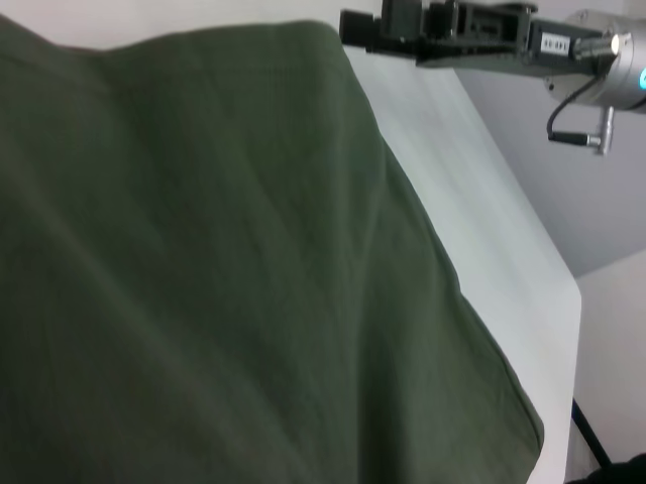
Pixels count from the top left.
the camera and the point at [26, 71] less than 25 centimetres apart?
yes
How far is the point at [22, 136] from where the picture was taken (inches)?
Looks like 7.1 inches.
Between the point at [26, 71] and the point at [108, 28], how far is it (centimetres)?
roughly 6.6 centimetres
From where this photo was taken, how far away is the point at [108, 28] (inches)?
Depth: 9.8 inches.
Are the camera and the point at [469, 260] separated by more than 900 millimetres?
no
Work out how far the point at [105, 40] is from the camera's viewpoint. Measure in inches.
Roughly 9.6 inches from the viewpoint.
